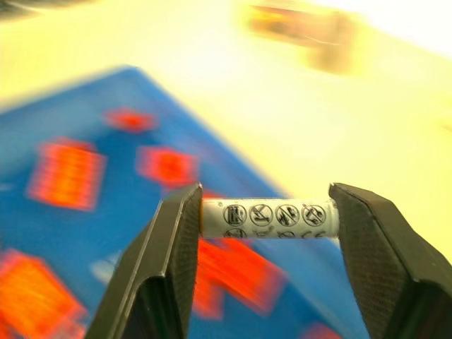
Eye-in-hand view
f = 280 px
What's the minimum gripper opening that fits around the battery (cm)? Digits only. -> 1.3
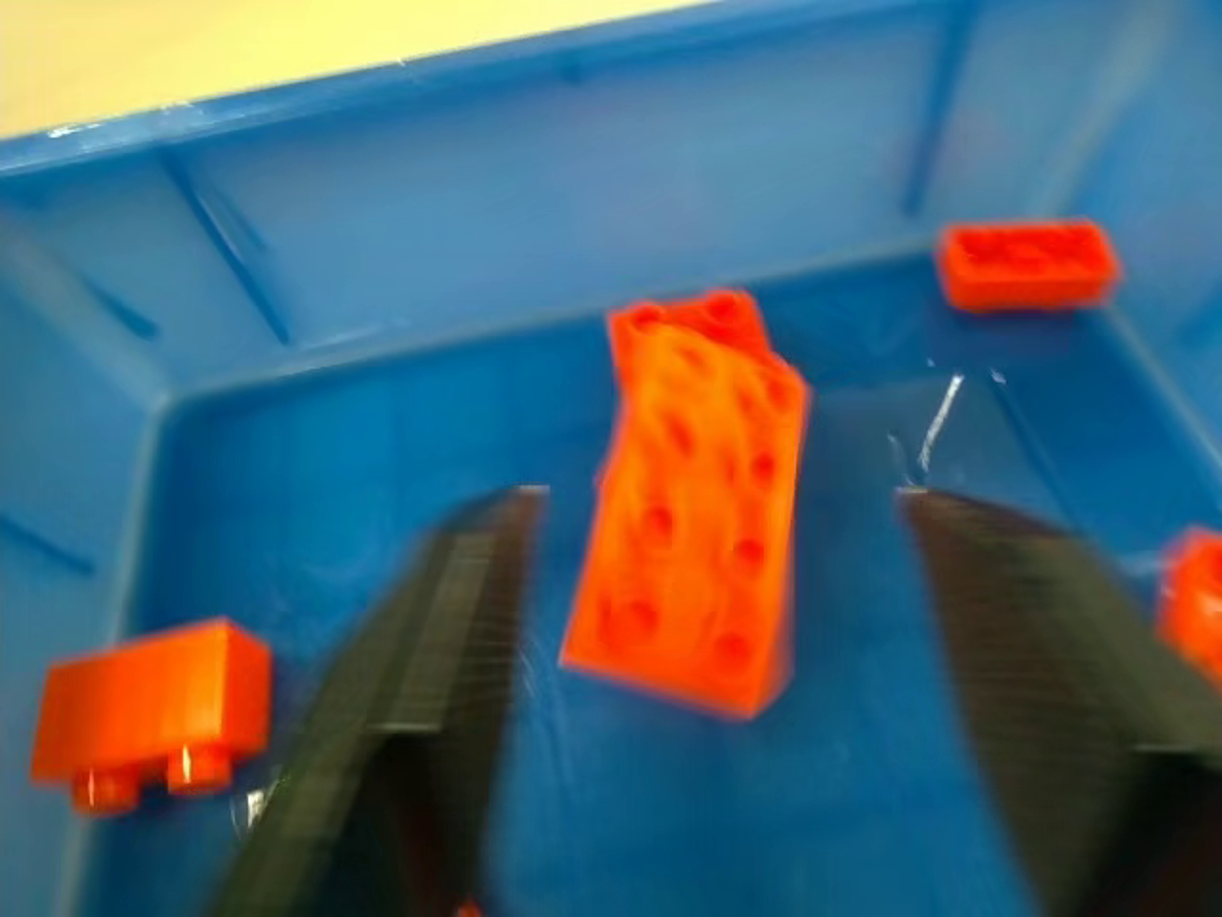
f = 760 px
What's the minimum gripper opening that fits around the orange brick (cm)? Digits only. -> 3.4
